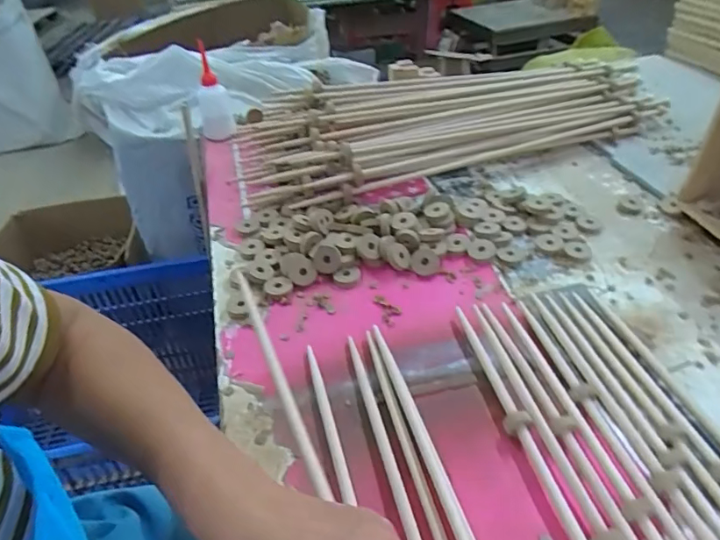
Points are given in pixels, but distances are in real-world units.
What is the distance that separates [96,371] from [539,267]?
0.511 m

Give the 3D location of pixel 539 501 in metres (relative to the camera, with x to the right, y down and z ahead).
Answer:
(0.148, 0.190, 0.413)

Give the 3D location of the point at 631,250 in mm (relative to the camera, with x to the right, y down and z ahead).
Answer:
(355, -26, 658)

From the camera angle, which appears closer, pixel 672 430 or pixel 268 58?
pixel 672 430

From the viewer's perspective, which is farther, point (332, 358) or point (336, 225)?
point (336, 225)

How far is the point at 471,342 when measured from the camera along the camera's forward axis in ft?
1.789

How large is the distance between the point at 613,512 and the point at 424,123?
2.124 feet

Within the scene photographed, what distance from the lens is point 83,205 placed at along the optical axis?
1595 mm

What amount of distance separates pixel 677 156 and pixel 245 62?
0.873m

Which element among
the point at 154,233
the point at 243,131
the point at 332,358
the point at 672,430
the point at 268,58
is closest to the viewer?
the point at 672,430

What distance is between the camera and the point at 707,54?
1.069 m

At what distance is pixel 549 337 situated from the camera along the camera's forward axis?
1.786ft

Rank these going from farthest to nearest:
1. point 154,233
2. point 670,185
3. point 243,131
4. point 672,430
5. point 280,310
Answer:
point 154,233 > point 243,131 > point 670,185 > point 280,310 > point 672,430

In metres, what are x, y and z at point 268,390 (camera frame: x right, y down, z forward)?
(-0.092, 0.122, 0.510)

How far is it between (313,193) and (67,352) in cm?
46.9

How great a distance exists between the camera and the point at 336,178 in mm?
751

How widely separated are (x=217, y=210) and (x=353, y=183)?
235 mm

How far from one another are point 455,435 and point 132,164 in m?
0.973

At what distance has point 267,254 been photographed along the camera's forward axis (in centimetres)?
68.0

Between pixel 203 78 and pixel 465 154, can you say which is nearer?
pixel 465 154

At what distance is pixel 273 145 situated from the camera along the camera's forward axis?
35.47 inches

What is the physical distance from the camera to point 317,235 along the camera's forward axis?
669 mm

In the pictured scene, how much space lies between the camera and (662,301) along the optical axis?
0.583 meters
